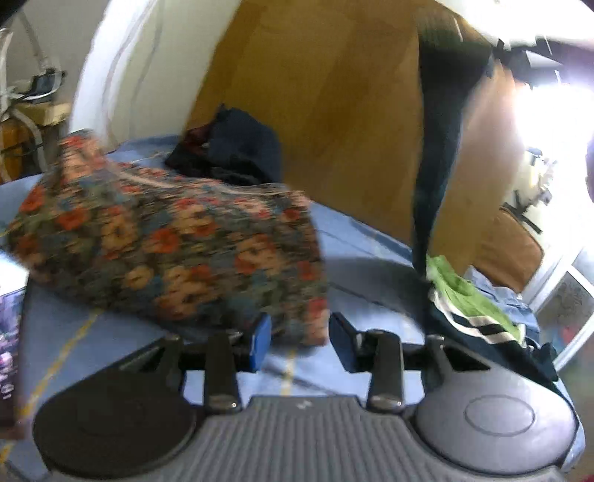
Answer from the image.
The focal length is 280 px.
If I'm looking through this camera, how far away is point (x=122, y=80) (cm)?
40.0 cm.
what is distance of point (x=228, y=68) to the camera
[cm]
42.0 cm.
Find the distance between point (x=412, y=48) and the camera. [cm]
39.7 cm.
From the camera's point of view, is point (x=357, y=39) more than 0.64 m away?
No.
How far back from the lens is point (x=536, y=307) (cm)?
66.1 cm.
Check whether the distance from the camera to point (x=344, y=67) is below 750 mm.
Yes.
